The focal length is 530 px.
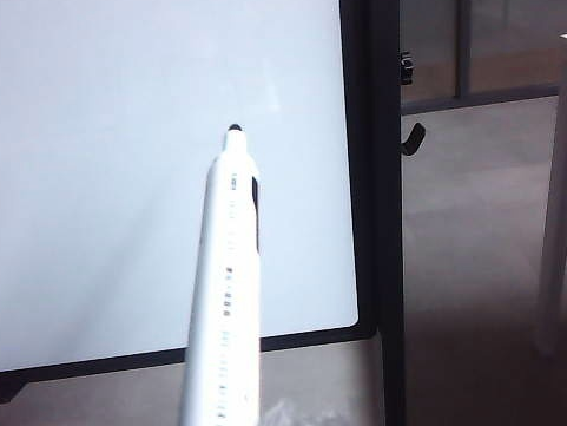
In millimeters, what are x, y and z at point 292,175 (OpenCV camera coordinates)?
(7, -29, 419)

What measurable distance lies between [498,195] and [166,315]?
1.996 meters

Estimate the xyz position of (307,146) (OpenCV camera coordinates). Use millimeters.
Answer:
(18, -50, 410)

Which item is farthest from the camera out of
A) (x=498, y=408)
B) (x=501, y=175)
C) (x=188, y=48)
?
(x=501, y=175)

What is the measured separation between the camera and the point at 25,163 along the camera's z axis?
1.312ft

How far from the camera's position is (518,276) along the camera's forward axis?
172.4 cm

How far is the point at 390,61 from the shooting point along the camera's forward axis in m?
0.370

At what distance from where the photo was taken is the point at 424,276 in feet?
5.881

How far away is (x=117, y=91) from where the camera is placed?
38.1cm

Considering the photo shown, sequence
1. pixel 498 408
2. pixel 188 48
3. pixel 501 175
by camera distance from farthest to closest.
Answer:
pixel 501 175 → pixel 498 408 → pixel 188 48

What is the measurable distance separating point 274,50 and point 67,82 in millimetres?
145

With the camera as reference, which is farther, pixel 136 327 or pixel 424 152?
pixel 424 152

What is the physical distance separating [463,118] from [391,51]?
2866mm

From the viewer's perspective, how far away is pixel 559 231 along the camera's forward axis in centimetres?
124.7

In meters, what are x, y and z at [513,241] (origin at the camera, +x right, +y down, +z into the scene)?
(0.807, 0.100, 1.907)

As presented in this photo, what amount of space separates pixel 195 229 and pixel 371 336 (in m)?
0.193

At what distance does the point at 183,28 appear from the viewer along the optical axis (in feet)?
1.201

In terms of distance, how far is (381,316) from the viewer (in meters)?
0.468

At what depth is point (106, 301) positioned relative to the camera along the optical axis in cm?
46.1

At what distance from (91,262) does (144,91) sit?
153 mm

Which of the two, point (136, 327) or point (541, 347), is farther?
point (541, 347)

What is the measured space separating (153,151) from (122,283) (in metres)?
0.125

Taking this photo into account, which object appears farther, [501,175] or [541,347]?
[501,175]
